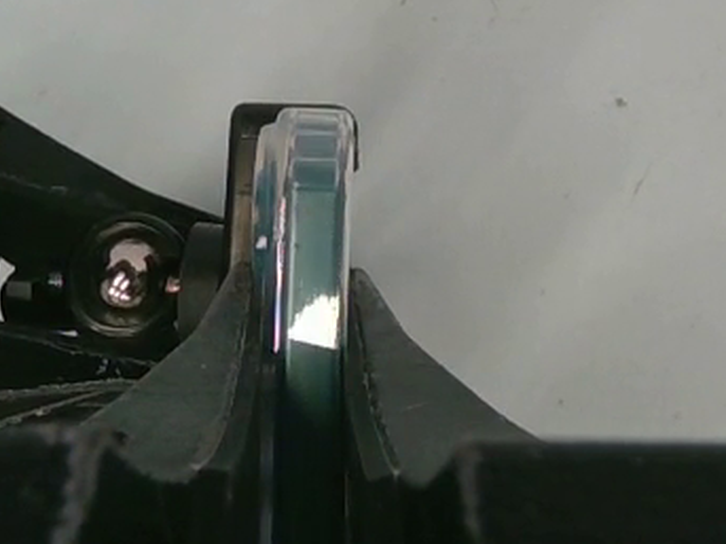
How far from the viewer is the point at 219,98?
1.214 ft

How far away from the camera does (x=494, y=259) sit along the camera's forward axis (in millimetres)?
339

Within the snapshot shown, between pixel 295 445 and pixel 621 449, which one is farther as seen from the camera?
pixel 295 445

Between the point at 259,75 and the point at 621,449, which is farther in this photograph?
the point at 259,75

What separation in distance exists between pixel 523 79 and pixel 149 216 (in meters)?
0.209

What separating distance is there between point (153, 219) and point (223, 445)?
4.93 inches

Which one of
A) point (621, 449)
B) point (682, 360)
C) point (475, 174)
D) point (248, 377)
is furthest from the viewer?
point (475, 174)

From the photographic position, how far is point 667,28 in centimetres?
34.5

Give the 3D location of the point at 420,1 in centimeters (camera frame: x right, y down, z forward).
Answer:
(2.5, -12.1, 36.4)

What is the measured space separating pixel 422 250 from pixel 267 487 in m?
0.239

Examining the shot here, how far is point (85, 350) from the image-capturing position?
0.575 ft

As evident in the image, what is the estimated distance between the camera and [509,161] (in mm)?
345

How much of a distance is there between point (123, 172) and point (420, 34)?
14.7 cm

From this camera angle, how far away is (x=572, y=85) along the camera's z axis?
34.7 centimetres

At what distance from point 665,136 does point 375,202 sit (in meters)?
0.120

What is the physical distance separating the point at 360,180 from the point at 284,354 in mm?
242

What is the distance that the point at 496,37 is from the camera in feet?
1.168

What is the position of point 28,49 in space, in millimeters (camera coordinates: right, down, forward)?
(-164, -109, 390)

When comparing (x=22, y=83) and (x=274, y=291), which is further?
(x=22, y=83)

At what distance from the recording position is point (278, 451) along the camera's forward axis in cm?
11.6

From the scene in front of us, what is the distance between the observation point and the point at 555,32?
0.352 m

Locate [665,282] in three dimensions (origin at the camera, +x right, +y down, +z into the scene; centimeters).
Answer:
(11.5, 0.3, 32.8)

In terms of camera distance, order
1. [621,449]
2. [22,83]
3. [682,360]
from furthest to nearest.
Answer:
1. [22,83]
2. [682,360]
3. [621,449]
